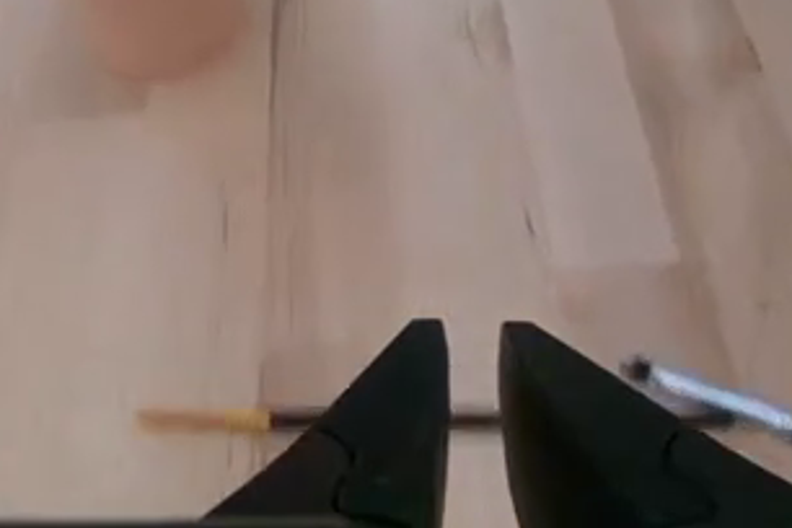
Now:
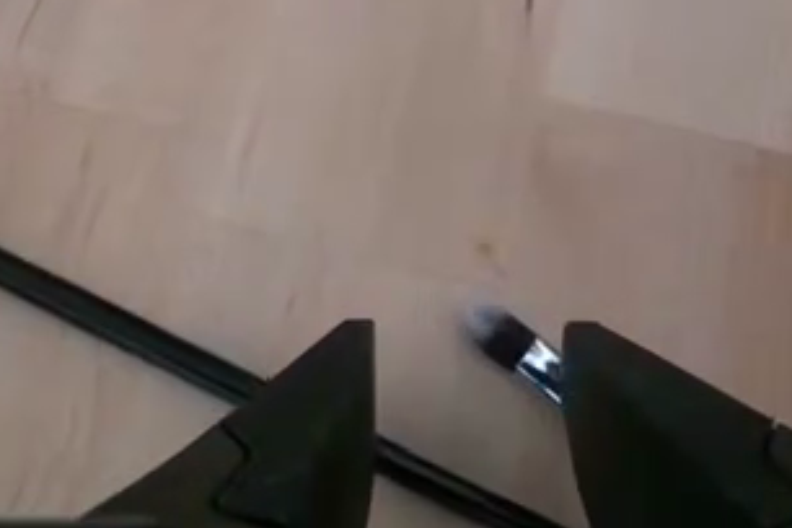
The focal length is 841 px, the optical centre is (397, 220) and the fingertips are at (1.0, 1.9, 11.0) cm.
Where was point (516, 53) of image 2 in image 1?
[533, 255]
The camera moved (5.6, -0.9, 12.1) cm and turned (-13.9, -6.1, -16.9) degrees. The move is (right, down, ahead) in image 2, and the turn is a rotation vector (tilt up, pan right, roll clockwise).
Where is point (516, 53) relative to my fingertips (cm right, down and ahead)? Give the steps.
Match in image 1: (533, 255)
Lens distortion: small
Without the rotation = (533, 255) rotated by (13.9, 6.1, 16.9) degrees = (642, 103)
Disparity in x = 642 − 516 = 126 px
Pixels from centre = 642 − 397 = 245 px
Depth = (focal length × move right − pixels from centre × move ahead) / disparity = (841 × 5.6 − 245 × 12.1) / 126 = (4709.6 − 2964.5) / 126 = 1745.1 / 126 = 13.8 cm
Right of the camera = (x − centre x) × depth / focal length = (516 − 397) × 13.8 / 841 = 2.0 cm
Down from the camera = (y − centre y) × depth / focal length = (53 − 220) × 13.8 / 841 = -2.7 cm
Offset = (right, down, depth) − fingertips = (2.0, -2.7, 13.8) − (1.0, 1.9, 11.0) = (1.0, -4.6, 2.8) cm
If I closed now, would that point be between the fingertips? no
